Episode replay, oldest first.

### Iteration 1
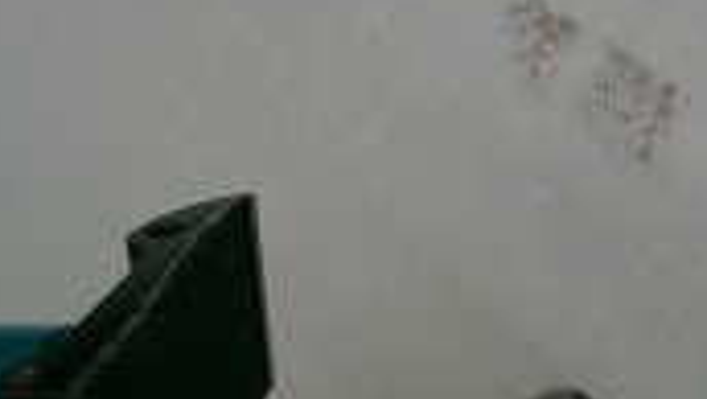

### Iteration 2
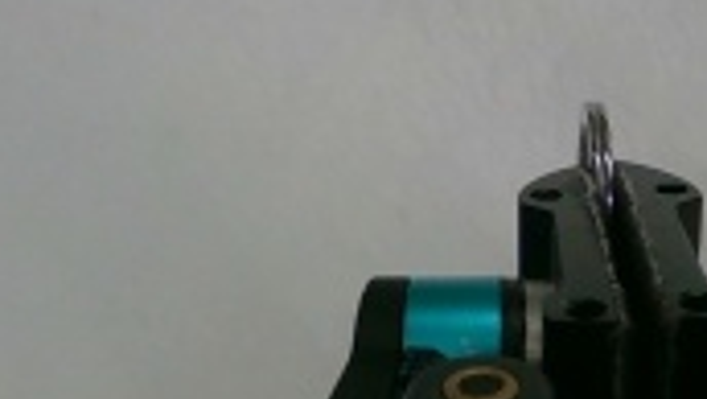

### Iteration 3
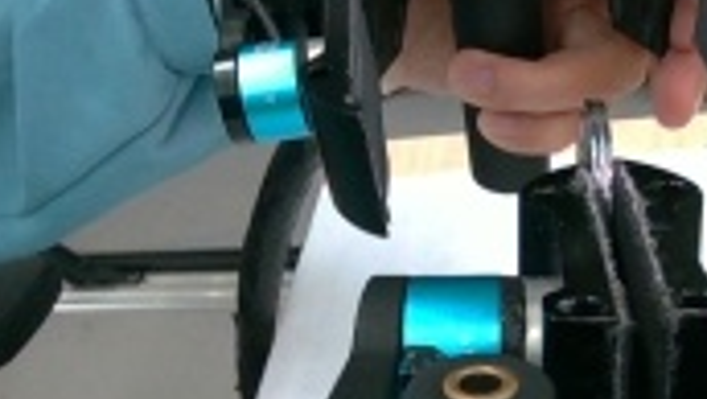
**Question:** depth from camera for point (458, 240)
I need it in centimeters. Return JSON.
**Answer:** {"answer_cm": 50.3}

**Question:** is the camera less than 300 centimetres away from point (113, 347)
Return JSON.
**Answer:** {"answer": true}

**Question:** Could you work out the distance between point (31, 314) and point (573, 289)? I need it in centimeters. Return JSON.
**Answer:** {"answer_cm": 51.0}

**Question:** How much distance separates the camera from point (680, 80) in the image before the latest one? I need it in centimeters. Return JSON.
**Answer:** {"answer_cm": 16.5}

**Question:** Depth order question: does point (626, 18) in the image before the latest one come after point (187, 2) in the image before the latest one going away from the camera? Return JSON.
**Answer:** {"answer": false}

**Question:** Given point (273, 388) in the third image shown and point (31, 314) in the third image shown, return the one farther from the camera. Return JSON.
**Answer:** {"answer": "point (31, 314) in the third image shown"}

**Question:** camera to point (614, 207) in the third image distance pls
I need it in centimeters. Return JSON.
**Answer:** {"answer_cm": 10.4}

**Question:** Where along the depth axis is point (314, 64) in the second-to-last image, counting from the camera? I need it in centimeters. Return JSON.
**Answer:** {"answer_cm": 20.3}

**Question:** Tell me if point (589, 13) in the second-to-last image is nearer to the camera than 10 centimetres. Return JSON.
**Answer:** {"answer": false}

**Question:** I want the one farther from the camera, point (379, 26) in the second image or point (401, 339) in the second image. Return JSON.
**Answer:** {"answer": "point (379, 26) in the second image"}

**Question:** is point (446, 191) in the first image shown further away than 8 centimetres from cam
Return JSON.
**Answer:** {"answer": true}

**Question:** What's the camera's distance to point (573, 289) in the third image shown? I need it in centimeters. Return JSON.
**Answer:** {"answer_cm": 8.5}

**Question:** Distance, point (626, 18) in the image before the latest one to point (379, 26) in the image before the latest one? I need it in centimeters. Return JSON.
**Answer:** {"answer_cm": 5.4}

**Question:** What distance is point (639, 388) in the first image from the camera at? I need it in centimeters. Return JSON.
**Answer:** {"answer_cm": 16.6}

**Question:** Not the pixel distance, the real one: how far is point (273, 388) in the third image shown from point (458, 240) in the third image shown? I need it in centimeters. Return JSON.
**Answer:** {"answer_cm": 13.8}

